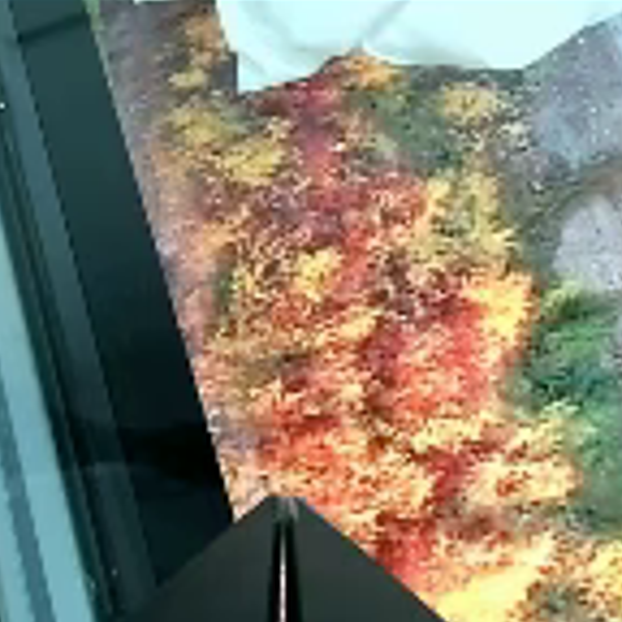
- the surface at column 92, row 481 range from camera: 39.3 cm
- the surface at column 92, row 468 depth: 39.5 cm
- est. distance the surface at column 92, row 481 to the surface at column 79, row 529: 2.0 cm
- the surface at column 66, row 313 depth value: 42.9 cm
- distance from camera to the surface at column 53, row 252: 44.3 cm
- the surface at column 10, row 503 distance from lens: 39.8 cm
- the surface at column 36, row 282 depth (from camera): 43.9 cm
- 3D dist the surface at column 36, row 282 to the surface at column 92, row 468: 9.4 cm
